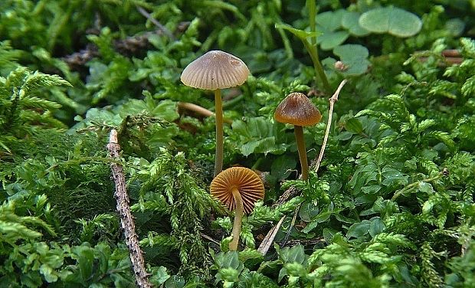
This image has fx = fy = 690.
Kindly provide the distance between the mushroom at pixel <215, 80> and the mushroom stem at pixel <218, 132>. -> It comes to 1.8 cm.
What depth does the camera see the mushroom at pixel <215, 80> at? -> Around 17.4 cm.
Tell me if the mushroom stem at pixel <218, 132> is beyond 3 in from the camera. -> yes
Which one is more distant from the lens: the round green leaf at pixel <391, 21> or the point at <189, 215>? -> The round green leaf at pixel <391, 21> is more distant.
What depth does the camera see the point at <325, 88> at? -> Its depth is about 21.6 cm.
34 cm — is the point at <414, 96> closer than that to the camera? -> yes
